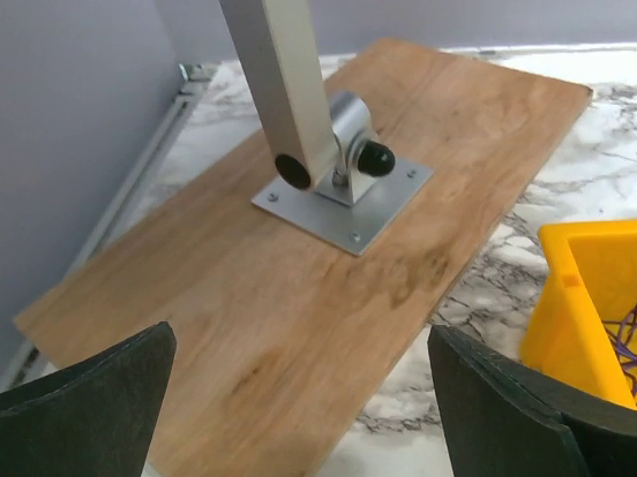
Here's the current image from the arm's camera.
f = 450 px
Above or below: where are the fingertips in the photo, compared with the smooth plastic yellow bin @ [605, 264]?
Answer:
The fingertips appear below the smooth plastic yellow bin @ [605, 264] in the photo.
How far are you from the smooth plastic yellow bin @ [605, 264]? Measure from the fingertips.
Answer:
About 16.1 centimeters straight-line.
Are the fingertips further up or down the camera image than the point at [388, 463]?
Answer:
The fingertips are further up in the camera image.
